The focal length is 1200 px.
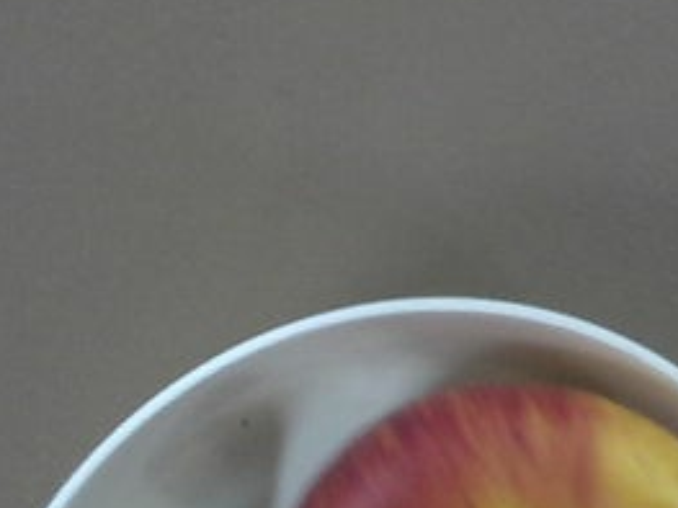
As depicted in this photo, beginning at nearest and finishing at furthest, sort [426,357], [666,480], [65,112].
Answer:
[666,480] < [426,357] < [65,112]

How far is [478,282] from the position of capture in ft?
0.67

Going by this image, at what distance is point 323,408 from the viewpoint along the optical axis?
0.624 feet

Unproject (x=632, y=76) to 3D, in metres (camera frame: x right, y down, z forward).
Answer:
(0.052, -0.031, 0.207)

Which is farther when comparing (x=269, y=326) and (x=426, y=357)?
(x=269, y=326)

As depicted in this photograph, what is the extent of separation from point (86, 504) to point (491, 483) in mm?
55

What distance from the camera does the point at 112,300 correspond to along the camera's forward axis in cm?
20.4

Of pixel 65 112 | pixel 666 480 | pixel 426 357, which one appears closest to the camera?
pixel 666 480

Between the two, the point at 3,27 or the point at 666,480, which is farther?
the point at 3,27

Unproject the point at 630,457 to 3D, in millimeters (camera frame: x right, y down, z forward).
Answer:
(40, 28, 164)

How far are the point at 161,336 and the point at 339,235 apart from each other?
0.03 metres

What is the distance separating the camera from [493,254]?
206mm

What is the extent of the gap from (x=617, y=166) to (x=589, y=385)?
0.154 ft

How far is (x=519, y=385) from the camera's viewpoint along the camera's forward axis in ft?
0.56

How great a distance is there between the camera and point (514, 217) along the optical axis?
0.21 m

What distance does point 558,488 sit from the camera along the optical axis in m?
0.16

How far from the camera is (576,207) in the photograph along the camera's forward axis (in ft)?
0.68

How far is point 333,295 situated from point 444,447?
0.05 m

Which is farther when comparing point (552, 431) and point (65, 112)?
point (65, 112)

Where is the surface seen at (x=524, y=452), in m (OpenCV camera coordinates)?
(0.025, 0.027, 0.164)

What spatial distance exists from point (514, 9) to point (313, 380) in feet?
0.24

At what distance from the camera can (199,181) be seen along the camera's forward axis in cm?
20.5
